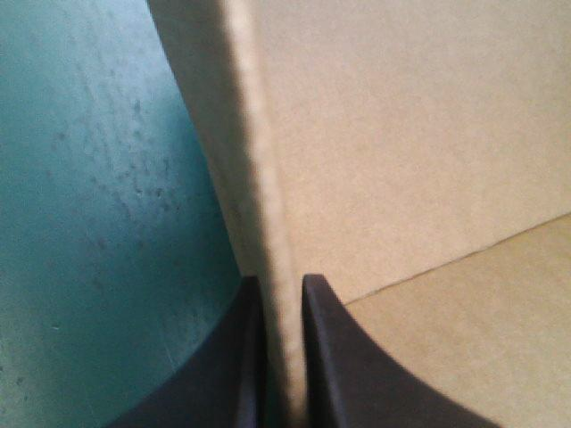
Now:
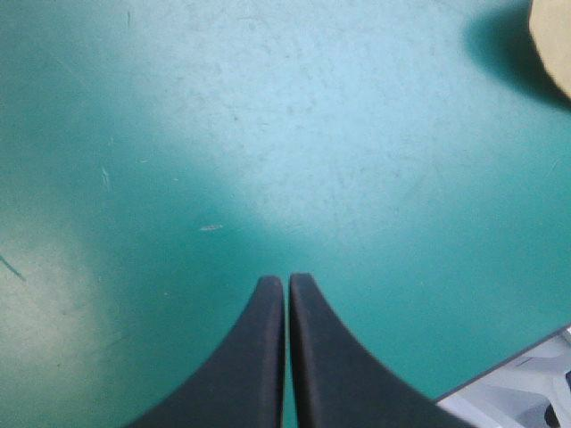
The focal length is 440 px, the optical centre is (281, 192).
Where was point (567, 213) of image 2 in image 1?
out of view
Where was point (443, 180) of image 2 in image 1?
out of view
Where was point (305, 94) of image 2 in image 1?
out of view
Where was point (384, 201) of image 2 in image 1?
out of view
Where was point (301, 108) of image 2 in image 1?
out of view
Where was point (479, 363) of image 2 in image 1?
out of view
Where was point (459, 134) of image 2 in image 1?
out of view
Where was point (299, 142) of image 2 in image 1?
out of view
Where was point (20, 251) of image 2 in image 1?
out of view
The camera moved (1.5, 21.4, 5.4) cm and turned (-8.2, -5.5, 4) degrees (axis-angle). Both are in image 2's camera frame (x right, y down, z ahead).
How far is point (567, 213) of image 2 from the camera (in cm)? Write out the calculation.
Match in image 1: out of view, so can't triangulate
Depth by eye ≈ 23.2 cm
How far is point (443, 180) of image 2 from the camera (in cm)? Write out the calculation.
Match in image 1: out of view, so can't triangulate
Depth by eye ≈ 21.9 cm
